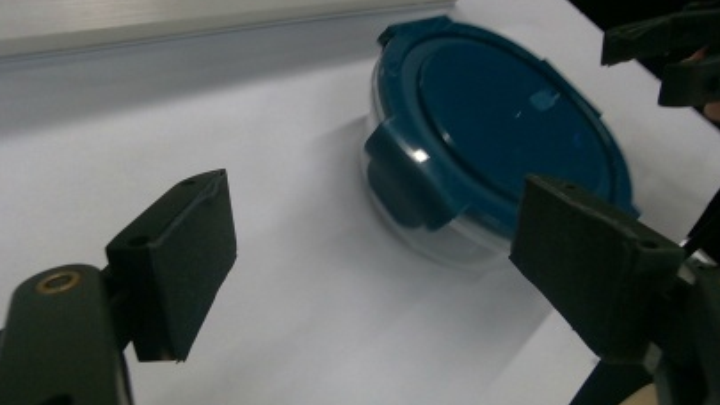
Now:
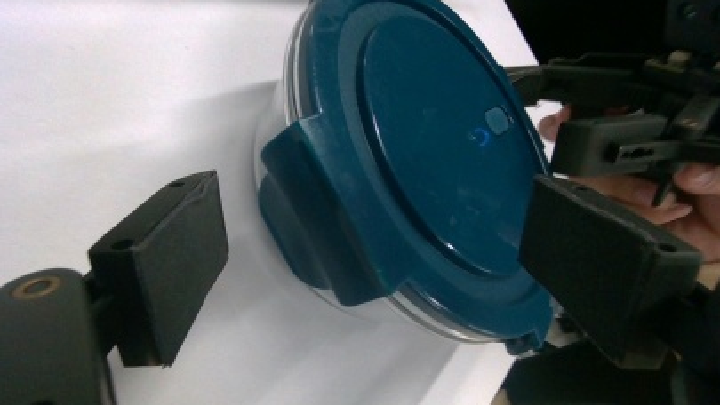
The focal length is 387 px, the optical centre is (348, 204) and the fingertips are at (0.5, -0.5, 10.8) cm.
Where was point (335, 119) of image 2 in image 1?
[406, 119]
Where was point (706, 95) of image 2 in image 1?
out of view
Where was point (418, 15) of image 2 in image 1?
[464, 41]
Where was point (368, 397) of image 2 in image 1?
[466, 344]
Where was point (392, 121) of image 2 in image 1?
[448, 115]
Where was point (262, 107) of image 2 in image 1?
[360, 133]
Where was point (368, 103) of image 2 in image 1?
[428, 107]
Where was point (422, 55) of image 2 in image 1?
[466, 68]
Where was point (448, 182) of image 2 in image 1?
[498, 147]
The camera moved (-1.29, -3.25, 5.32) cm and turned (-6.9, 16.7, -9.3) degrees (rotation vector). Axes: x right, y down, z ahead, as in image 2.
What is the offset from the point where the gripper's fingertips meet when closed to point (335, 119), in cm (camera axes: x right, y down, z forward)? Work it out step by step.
In image 1: (406, 119)
Lens distortion: small
Without the rotation = (406, 119) rotated by (6.9, -16.7, 9.3) degrees = (310, 71)
Shift in y = 71 - 119 = -48 px
Pixels from centre = 71 - 204 = -133 px
Depth = (focal length * move down - pixels from centre * move ahead) / shift = (387 * (-3.25) - (-133) * 5.32) / (-48) = (-1257.75 - (-707.56)) / (-48) = -550.19 / (-48) = 11.5 cm
Right of the camera = (x - centre x) * depth / focal length = (335 - 348) * 11.5 / 387 = -0.4 cm
Down from the camera = (y - centre y) * depth / focal length = (119 - 204) * 11.5 / 387 = -2.5 cm
Offset = (right, down, depth) - fingertips = (-0.4, -2.5, 11.5) - (0.5, -0.5, 10.8) = (-0.9, -2.0, 0.7) cm
Would the fingertips close on that exact spot? maybe
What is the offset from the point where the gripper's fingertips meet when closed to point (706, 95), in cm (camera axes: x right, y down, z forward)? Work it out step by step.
In image 1: out of view, so can't triangulate
Estimated depth ≈ 17.4 cm
Right of the camera = (x - centre x) * depth / focal length = (706 - 348) * 17.4 / 387 = 16.1 cm
Down from the camera = (y - centre y) * depth / focal length = (95 - 204) * 17.4 / 387 = -4.9 cm
Offset = (right, down, depth) - fingertips = (16.1, -4.9, 17.4) - (0.5, -0.5, 10.8) = (15.6, -4.4, 6.6) cm
Would the fingertips close on that exact spot? no
